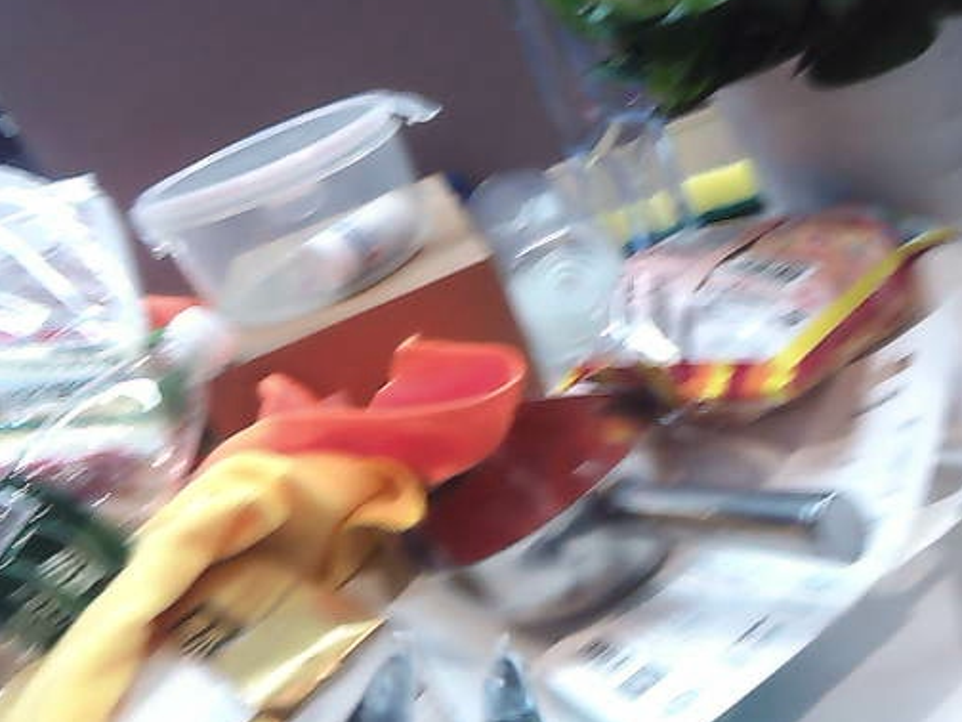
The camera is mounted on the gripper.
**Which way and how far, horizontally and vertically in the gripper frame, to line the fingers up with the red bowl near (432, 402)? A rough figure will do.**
4 centimetres left and 15 centimetres down

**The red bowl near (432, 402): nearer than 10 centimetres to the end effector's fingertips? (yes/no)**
no

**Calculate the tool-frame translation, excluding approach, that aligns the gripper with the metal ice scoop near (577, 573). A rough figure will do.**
2 centimetres right and 15 centimetres down

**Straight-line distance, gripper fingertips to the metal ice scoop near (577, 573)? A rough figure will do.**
22 centimetres

